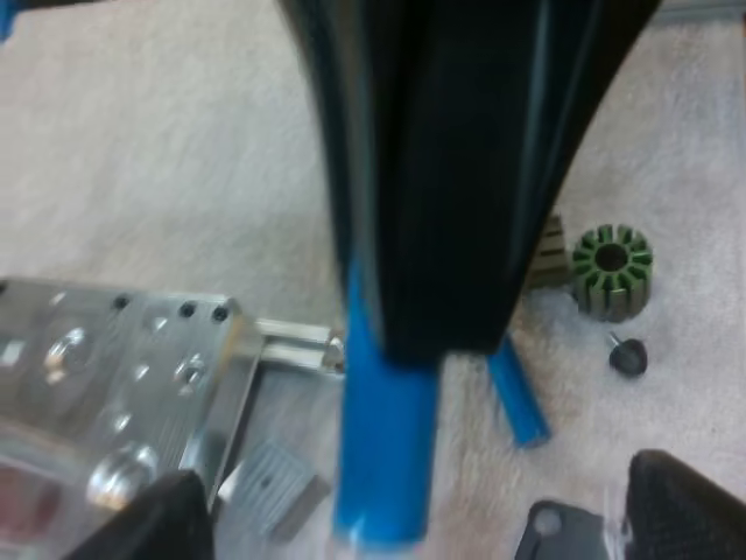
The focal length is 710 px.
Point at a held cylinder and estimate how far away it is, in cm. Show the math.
Position in the image: (385, 443)
Opposite edges: (343, 407), (436, 413)
Apparent size = sqrt((436 - 343)^2 + (413 - 407)^2) = 93 px
Actual size: about 1.7 cm
Distance = focal length * actual size / apparent size = 710 * 1.7 / 93 = 13.0 cm
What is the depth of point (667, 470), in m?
0.086
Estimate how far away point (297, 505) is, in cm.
37.4
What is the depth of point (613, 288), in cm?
36.1
